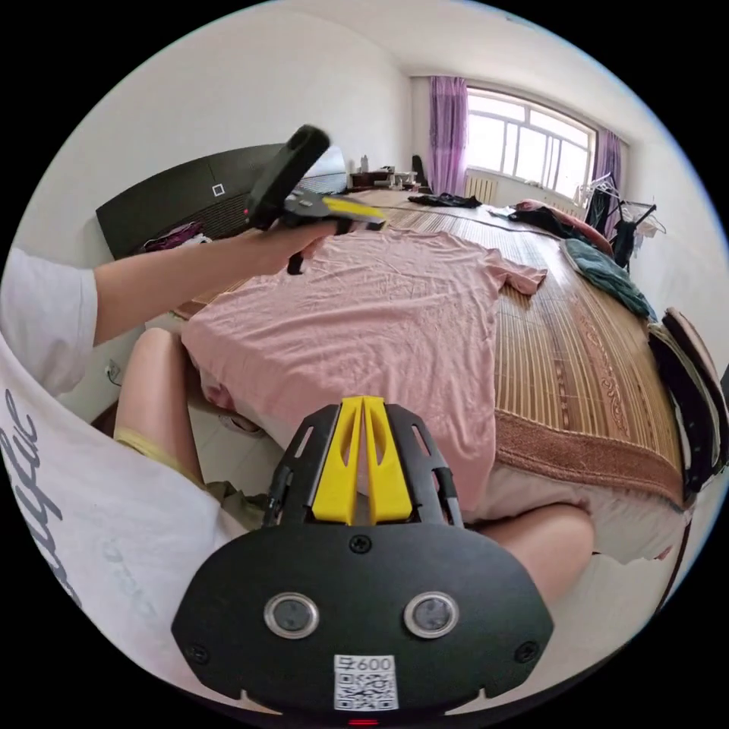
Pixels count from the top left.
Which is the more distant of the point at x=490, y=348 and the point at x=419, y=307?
the point at x=419, y=307
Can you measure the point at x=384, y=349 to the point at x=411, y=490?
0.270m
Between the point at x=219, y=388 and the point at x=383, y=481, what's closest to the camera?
the point at x=383, y=481
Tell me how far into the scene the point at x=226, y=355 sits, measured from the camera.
0.360m
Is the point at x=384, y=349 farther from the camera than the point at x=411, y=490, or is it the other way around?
the point at x=384, y=349
